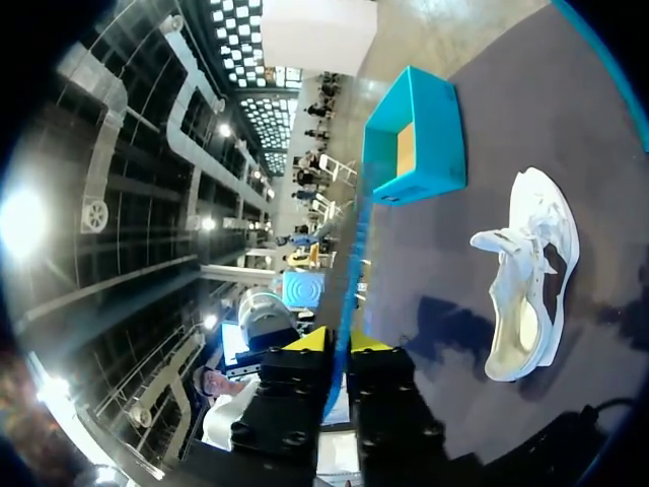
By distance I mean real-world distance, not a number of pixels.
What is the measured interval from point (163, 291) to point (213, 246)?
105.28 inches

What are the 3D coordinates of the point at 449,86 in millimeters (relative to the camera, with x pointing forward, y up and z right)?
(370, 414, 282)

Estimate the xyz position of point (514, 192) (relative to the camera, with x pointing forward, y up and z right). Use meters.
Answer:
(0.221, 0.082, 0.252)

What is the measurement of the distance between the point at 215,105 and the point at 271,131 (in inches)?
92.97

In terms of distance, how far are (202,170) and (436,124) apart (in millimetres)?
6589

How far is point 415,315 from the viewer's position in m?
0.561

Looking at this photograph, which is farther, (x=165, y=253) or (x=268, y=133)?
(x=268, y=133)

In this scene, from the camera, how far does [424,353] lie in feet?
1.595

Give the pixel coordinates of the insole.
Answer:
(529, 327)

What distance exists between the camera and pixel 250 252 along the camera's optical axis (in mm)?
6715

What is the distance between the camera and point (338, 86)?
570.7cm

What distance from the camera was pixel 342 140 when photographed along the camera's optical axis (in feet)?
16.675

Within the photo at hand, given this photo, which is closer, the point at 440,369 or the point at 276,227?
the point at 440,369

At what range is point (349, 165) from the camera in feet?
14.315

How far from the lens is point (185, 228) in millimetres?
4758

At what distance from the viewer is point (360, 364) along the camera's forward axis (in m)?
0.077

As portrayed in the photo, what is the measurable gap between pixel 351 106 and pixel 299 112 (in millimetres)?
2363

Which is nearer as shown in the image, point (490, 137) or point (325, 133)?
point (490, 137)
